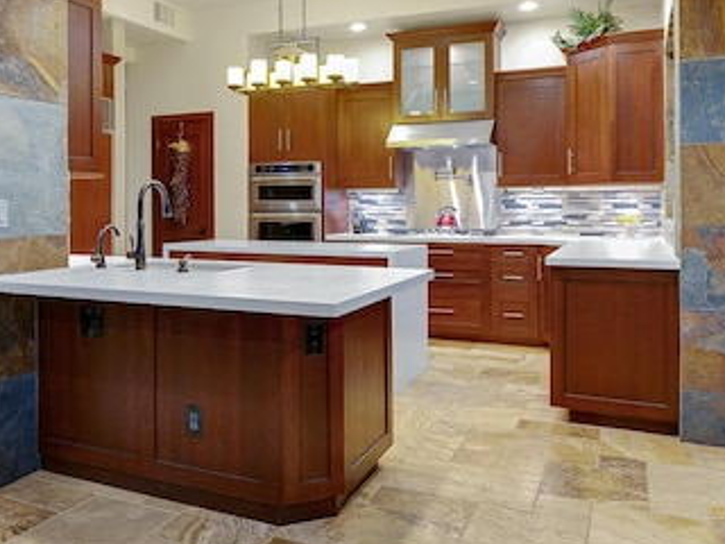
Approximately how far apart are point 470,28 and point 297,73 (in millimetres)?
2073

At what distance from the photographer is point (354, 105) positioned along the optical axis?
6.72m

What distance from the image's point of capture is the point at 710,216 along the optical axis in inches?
143

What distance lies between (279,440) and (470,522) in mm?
770

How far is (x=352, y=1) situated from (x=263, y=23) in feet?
3.07

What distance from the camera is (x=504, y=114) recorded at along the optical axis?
6.31 m

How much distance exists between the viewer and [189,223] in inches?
284

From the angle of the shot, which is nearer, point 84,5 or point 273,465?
point 273,465

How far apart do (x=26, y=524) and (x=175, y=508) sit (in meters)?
0.55

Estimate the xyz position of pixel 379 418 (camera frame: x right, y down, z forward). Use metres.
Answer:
(0.06, 0.61, 3.10)

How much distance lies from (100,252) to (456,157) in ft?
13.8

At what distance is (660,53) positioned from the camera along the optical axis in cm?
551

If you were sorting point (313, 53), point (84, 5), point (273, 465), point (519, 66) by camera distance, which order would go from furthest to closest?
point (519, 66), point (313, 53), point (84, 5), point (273, 465)

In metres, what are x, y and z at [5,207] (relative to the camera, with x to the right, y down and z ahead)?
(-1.48, -0.27, 2.73)

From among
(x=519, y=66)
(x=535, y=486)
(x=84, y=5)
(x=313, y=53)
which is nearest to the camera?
(x=535, y=486)

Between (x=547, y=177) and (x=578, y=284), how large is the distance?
2495 millimetres

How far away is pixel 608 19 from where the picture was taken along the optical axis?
5.60 meters

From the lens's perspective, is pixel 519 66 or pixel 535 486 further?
pixel 519 66

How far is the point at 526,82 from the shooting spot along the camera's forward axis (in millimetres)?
6201

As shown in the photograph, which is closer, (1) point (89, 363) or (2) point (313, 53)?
(1) point (89, 363)

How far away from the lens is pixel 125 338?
2789 millimetres

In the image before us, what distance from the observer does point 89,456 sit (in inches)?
114

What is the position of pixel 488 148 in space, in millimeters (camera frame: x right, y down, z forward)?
(1126, -1154, 6547)
